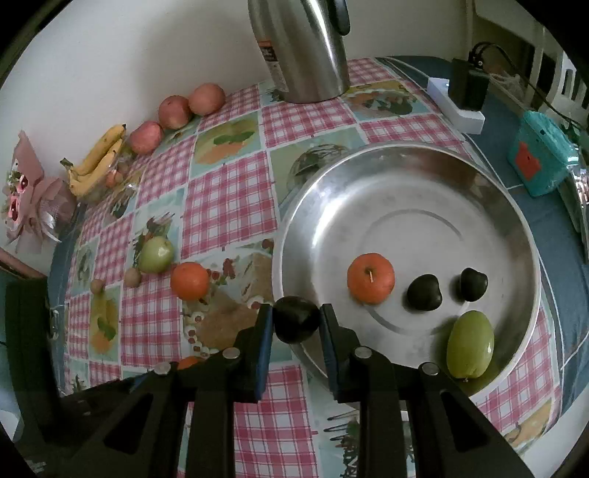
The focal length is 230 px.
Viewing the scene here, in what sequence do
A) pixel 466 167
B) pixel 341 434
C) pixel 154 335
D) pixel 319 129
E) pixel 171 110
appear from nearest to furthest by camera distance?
pixel 341 434
pixel 466 167
pixel 154 335
pixel 319 129
pixel 171 110

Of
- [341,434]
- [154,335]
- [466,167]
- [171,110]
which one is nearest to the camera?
[341,434]

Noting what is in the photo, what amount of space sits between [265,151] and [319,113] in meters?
0.096

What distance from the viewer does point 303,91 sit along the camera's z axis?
27.0 cm

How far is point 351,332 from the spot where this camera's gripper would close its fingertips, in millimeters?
44

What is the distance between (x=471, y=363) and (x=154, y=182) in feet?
1.468

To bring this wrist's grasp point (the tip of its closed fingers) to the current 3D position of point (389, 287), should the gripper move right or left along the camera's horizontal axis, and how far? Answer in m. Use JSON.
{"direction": "right", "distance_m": 0.065}

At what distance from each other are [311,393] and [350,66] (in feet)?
1.670

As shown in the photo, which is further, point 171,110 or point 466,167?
point 171,110

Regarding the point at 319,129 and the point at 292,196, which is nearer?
the point at 292,196

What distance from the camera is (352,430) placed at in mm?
129

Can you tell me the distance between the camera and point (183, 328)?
202mm

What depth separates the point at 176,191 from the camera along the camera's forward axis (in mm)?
285

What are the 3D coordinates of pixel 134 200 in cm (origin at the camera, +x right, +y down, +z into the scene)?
(-27.7, -9.1, 31.5)

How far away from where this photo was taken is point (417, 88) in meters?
0.248

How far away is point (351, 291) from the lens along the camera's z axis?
0.160 m

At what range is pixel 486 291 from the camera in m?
0.137

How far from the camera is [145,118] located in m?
0.366

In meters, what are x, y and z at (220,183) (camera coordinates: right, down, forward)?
(-0.091, -0.086, 0.262)

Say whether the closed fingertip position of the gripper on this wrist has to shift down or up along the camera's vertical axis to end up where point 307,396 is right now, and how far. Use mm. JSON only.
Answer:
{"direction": "down", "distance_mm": 76}

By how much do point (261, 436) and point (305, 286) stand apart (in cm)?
13.6

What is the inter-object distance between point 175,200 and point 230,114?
0.604 feet

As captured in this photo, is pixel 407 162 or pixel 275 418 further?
pixel 407 162

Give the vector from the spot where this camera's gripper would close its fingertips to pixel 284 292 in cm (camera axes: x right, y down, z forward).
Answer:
(-0.8, -0.9, 2.8)

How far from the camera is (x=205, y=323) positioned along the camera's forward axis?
19.8 centimetres

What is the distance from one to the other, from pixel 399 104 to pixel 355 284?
26.7cm

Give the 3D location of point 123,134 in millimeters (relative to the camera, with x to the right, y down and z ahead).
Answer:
(-384, -268, 350)
